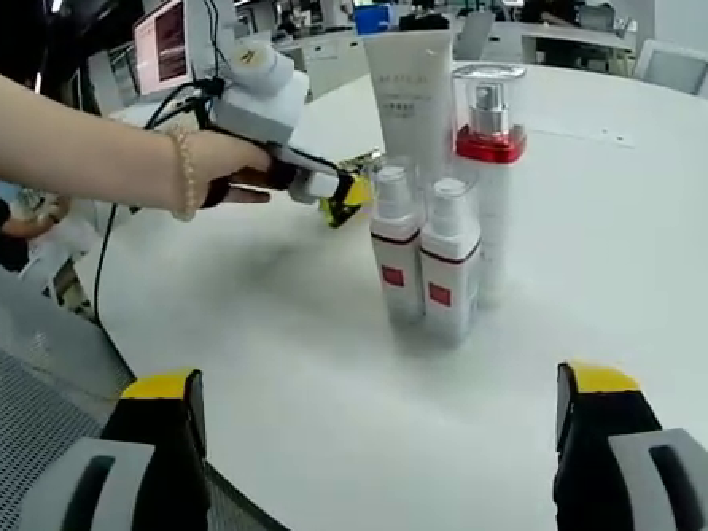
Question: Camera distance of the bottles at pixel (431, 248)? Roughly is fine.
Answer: Depth: 18 centimeters.

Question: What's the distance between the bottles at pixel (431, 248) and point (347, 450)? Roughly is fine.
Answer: Just about 13 centimeters.

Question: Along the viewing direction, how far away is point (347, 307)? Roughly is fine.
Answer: Roughly 27 centimeters.

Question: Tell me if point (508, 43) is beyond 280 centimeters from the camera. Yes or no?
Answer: no

